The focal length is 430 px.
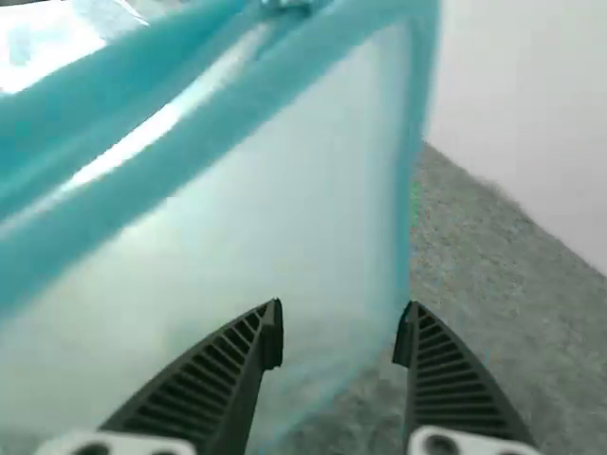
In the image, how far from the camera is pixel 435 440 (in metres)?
0.074

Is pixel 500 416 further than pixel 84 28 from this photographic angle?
No

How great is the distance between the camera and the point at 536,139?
1.420 feet

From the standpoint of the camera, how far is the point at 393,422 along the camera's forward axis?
30.2 centimetres

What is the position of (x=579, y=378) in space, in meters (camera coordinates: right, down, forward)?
(0.216, 0.122, 0.346)

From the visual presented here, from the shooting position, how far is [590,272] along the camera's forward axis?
16.50 inches

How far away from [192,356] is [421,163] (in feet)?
1.364

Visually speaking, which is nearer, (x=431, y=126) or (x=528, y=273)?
(x=528, y=273)

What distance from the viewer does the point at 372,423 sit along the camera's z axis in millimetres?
299

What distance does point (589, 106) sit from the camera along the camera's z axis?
1.270 feet

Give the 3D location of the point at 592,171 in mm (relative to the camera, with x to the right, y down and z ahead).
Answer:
(267, -54, 409)

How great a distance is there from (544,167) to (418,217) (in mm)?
143

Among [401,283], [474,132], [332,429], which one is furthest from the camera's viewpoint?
[474,132]

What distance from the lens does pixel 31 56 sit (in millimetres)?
456

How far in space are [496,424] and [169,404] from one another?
2.49 inches

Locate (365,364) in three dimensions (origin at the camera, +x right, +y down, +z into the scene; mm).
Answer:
(39, 99, 311)

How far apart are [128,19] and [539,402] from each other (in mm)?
589

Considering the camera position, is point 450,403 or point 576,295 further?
point 576,295

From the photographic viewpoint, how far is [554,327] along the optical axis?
0.371m

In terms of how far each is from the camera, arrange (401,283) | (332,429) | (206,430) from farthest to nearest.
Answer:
(401,283) → (332,429) → (206,430)

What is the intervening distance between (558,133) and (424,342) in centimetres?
39.2

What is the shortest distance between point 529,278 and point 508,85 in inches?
7.53

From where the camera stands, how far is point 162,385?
8.9 centimetres
